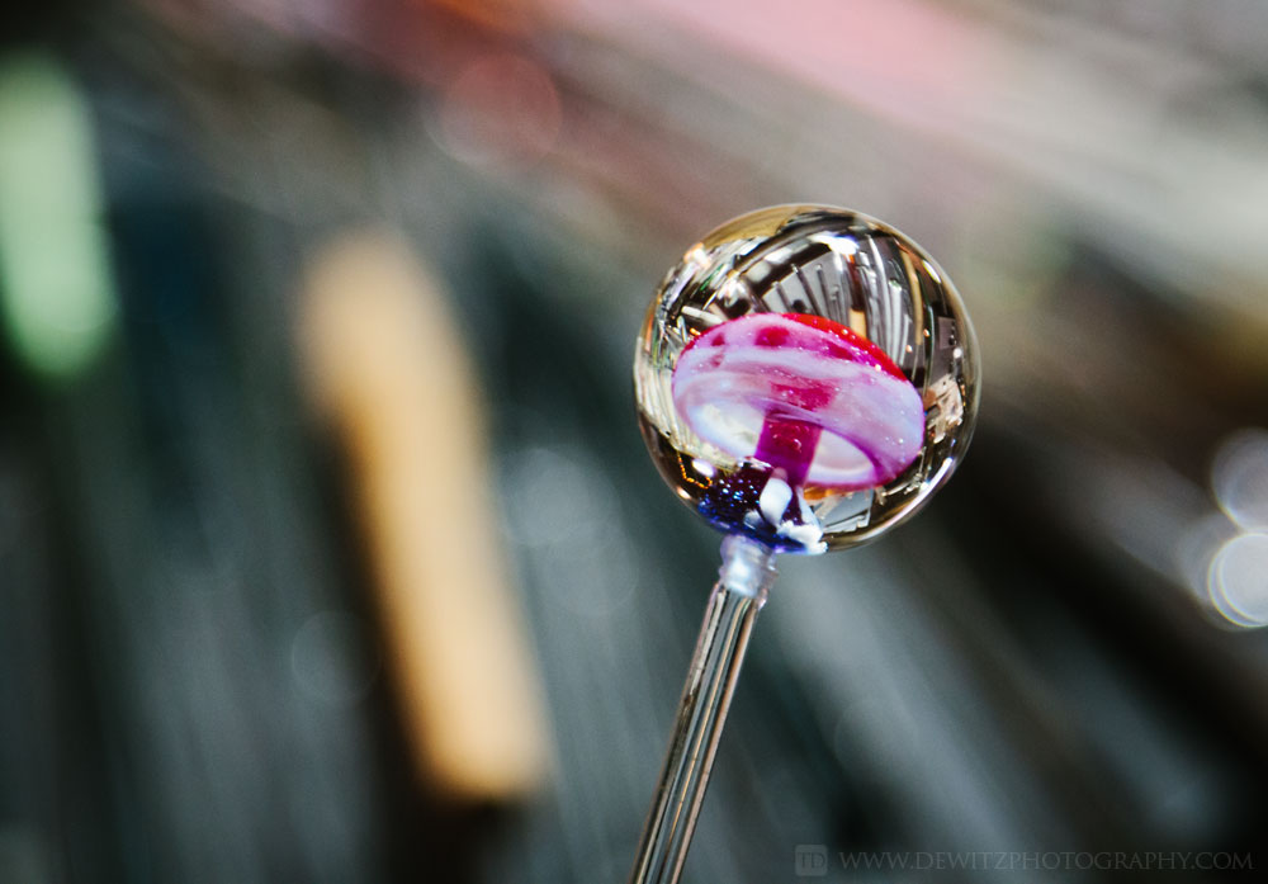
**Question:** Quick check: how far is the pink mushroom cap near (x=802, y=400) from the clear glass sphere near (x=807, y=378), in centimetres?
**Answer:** Approximately 0.2 cm.

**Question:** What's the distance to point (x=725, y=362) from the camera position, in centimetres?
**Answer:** Approximately 12.7 cm.

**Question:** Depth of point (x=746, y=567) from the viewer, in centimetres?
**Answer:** Approximately 13.4 cm.

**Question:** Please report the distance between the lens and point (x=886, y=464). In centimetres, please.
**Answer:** Approximately 12.9 cm.

